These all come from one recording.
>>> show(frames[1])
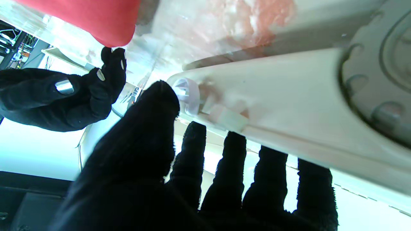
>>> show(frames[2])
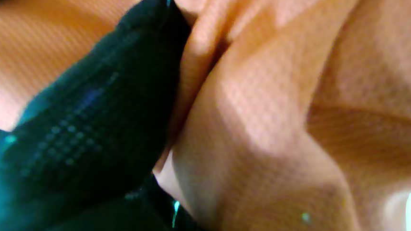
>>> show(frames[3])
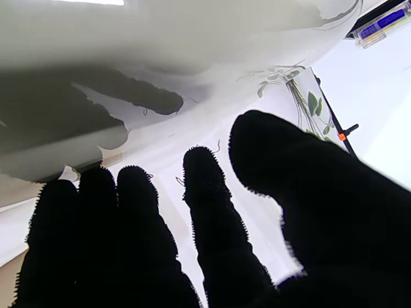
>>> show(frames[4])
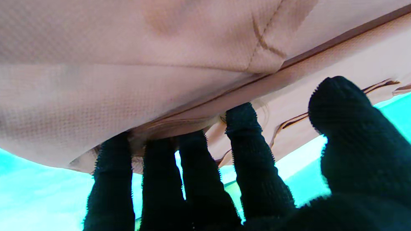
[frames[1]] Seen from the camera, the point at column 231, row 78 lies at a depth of 11.1 cm.
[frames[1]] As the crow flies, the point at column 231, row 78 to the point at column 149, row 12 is 9.9 cm.
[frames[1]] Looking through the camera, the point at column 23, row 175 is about 311.8 cm away.
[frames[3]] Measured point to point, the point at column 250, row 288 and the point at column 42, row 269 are 6.3 cm apart.
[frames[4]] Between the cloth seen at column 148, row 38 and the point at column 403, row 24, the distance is 17.2 cm.
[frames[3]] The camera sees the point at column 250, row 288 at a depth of 9.6 cm.
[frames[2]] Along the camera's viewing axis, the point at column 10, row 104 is 8.1 cm out.
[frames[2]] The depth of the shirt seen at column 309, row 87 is 5.8 cm.
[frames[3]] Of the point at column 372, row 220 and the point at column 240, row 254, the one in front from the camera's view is the point at column 372, row 220.
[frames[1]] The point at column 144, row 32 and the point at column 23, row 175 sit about 453.3 cm from each other.
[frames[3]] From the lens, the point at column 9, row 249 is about 32.4 cm away.
